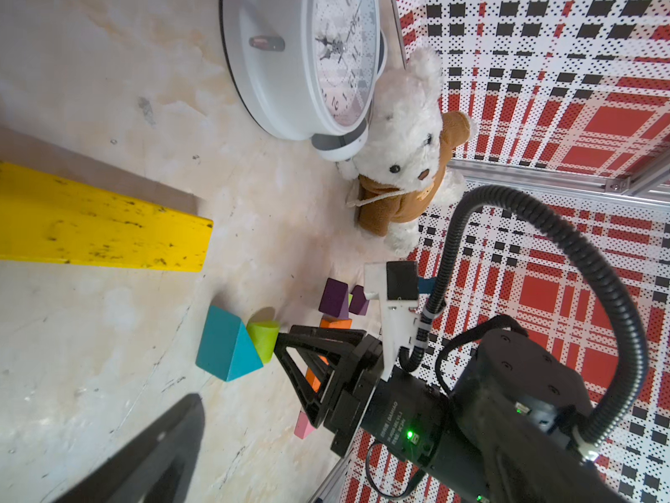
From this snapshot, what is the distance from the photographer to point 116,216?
0.120m

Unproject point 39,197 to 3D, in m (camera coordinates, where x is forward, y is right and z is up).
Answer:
(0.099, -0.102, 0.018)

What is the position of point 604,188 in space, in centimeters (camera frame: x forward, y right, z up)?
(62.2, 60.3, 13.2)

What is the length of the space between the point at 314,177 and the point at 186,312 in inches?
6.32

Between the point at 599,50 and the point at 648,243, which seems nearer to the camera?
the point at 599,50

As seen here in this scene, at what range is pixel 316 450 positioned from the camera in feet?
1.577

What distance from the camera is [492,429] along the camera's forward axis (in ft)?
0.281

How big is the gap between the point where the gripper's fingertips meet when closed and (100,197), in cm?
11.9

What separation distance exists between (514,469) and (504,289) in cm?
70.8

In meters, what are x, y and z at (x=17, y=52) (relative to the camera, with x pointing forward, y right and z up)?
(0.095, -0.106, 0.062)

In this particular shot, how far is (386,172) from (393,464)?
70.9 centimetres

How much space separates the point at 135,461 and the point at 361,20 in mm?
249

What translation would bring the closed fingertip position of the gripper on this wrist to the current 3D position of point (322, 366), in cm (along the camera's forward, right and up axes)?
(21.1, -1.5, -6.7)

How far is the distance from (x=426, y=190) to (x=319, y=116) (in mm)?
259

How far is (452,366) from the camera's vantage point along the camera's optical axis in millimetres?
695

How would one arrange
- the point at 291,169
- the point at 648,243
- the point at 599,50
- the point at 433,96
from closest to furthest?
the point at 291,169
the point at 433,96
the point at 599,50
the point at 648,243

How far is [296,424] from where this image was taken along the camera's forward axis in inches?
14.86

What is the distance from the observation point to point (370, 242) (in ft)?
1.597

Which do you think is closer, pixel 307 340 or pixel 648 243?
pixel 307 340

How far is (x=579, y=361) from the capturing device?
0.608 meters

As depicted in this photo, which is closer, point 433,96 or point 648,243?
point 433,96

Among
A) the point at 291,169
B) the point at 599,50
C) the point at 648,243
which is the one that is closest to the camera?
the point at 291,169

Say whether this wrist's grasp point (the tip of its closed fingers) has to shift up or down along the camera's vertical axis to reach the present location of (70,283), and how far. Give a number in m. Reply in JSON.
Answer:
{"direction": "up", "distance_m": 0.037}

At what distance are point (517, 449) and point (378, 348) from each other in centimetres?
19.5

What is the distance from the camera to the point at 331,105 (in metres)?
0.196

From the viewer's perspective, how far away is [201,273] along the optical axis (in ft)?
0.602

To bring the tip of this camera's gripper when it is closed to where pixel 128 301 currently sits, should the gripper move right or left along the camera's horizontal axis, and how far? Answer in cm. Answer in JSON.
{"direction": "left", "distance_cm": 10.7}
